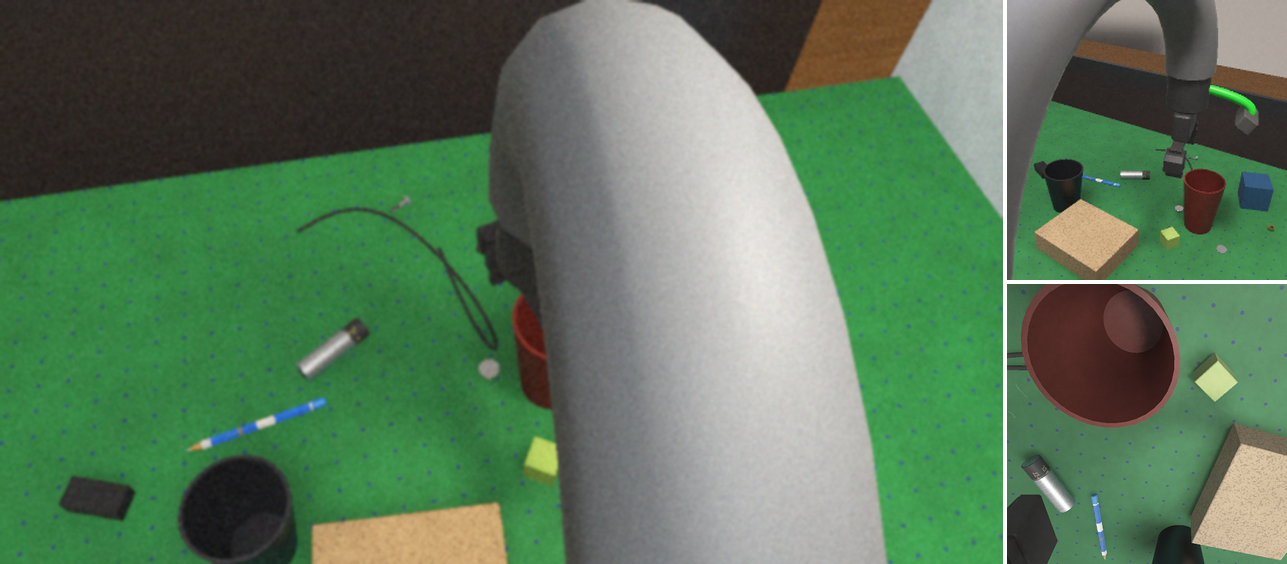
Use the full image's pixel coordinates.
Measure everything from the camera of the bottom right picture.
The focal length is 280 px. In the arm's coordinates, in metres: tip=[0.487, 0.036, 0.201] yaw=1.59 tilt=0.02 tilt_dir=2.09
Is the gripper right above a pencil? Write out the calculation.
Pencil: pixel (1099, 524)
Spot straight below the gripper: (1184, 371)
Error right in the image ~ -0.109 m
Error up in the image ~ -0.195 m
Image right, in the arm's axes = (cos(yaw), sin(yaw)) = (cos(1.59), sin(1.59)) = (-0.019, 1.000)
Image up, in the arm's axes = (-sin(yaw), cos(yaw)) = (-1.000, -0.019)
Move = error right * image right + error up * image up = -0.109 * (-0.019, 1.000) + (-0.195) * (-1.000, -0.019) = (0.197, -0.105) m
New position = tip + move = (0.487, 0.036) + (0.197, -0.105) = (0.684, -0.069) m
Distance to move = sqrt(0.197**2 + (-0.105)**2) = 0.223 m
Lined up (within 0.02 m)? 0.223 >= 0.02, so no
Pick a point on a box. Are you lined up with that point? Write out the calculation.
Box: pixel (1263, 493)
Spot straight below the gripper: (1184, 371)
Error right in the image ~ 0.079 m
Error up in the image ~ -0.116 m
Image right, in the arm's axes = (cos(yaw), sin(yaw)) = (cos(1.59), sin(1.59)) = (-0.019, 1.000)
Image up, in the arm's axes = (-sin(yaw), cos(yaw)) = (-1.000, -0.019)
Move = error right * image right + error up * image up = 0.079 * (-0.019, 1.000) + (-0.116) * (-1.000, -0.019) = (0.114, 0.081) m
New position = tip + move = (0.487, 0.036) + (0.114, 0.081) = (0.601, 0.117) m
Distance to move = sqrt(0.114**2 + 0.081**2) = 0.140 m
Lined up (within 0.02 m)? 0.140 >= 0.02, so no
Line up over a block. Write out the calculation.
Block: pixel (1214, 377)
Spot straight below the gripper: (1184, 371)
Error right in the image ~ 0.026 m
Error up in the image ~ 0.004 m
Image right, in the arm's axes = (cos(yaw), sin(yaw)) = (cos(1.59), sin(1.59)) = (-0.019, 1.000)
Image up, in the arm's axes = (-sin(yaw), cos(yaw)) = (-1.000, -0.019)
Move = error right * image right + error up * image up = 0.026 * (-0.019, 1.000) + 0.004 * (-1.000, -0.019) = (-0.004, 0.026) m
New position = tip + move = (0.487, 0.036) + (-0.004, 0.026) = (0.483, 0.062) m
Distance to move = sqrt((-0.004)**2 + 0.026**2) = 0.026 m
Lined up before the move (within 0.02 m)? 0.026 >= 0.02, so no
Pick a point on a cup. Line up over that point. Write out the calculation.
Cup: pixel (1101, 351)
Spot straight below the gripper: (1184, 371)
Error right in the image ~ -0.064 m
Error up in the image ~ 0.028 m
Image right, in the arm's axes = (cos(yaw), sin(yaw)) = (cos(1.59), sin(1.59)) = (-0.019, 1.000)
Image up, in the arm's axes = (-sin(yaw), cos(yaw)) = (-1.000, -0.019)
Move = error right * image right + error up * image up = -0.064 * (-0.019, 1.000) + 0.028 * (-1.000, -0.019) = (-0.027, -0.065) m
New position = tip + move = (0.487, 0.036) + (-0.027, -0.065) = (0.460, -0.029) m
Distance to move = sqrt((-0.027)**2 + (-0.065)**2) = 0.070 m
Lined up before the move (within 0.02 m)? 0.070 >= 0.02, so no
